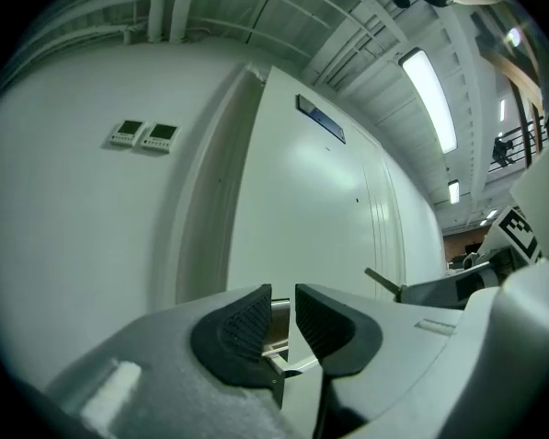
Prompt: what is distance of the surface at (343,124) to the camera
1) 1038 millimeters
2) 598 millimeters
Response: 2) 598 millimeters

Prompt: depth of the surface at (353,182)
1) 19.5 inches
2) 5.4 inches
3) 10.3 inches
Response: 1) 19.5 inches

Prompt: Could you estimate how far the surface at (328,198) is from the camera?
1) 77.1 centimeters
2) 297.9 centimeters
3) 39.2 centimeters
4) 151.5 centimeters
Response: 3) 39.2 centimeters

